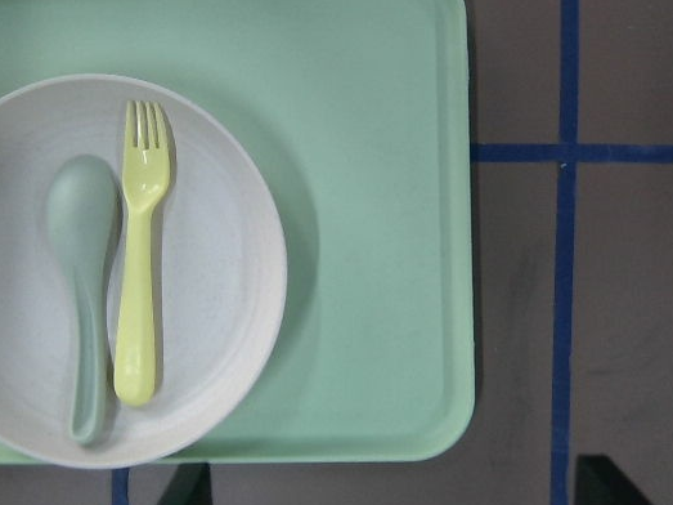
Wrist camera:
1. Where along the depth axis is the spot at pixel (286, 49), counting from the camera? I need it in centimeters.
Looks like 33 centimeters.
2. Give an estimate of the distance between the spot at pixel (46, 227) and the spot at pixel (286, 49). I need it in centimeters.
About 16 centimeters, straight-line.
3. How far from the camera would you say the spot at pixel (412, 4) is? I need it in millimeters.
Somewhere near 325 millimeters.
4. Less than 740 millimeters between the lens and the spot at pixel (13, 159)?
yes
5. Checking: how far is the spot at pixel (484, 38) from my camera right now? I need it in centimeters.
Close to 32 centimeters.
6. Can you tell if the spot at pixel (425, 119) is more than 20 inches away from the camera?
no
